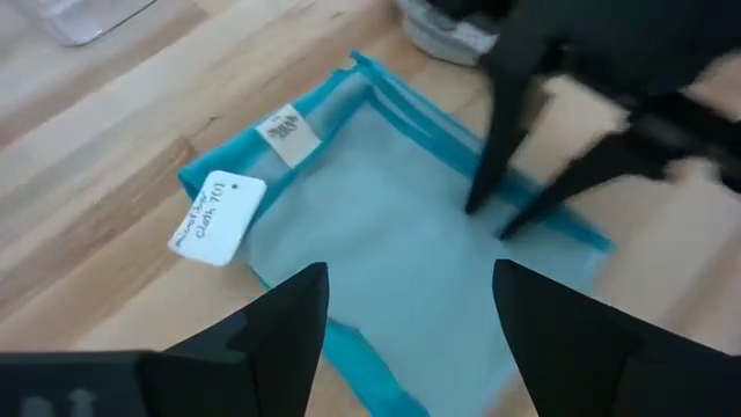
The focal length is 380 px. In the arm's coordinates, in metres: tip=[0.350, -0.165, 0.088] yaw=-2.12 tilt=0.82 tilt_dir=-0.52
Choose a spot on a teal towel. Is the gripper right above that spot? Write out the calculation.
Teal towel: at (347, 346)
Going straight down, the gripper lands at: (398, 333)
Gap right in the picture ≈ -0.026 m
Gap up in the picture ≈ -0.008 m
Picture right, in the arm's axes = (cos(yaw), sin(yaw)) = (cos(-2.12), sin(-2.12)) = (-0.522, -0.853)
Picture up, in the arm's axes = (-sin(yaw), cos(yaw)) = (0.853, -0.522)
Move = gap right * picture right + gap up * picture up = -0.026 * (-0.522, -0.853) + (-0.008) * (0.853, -0.522) = (0.007, 0.026) m
Goal = tip + move = (0.350, -0.165) + (0.007, 0.026) = (0.357, -0.139) m
Distance to move = sqrt(0.007^2 + 0.026^2) = 0.027 m
Lined up (within 0.02 m)? 0.027 >= 0.02, so no
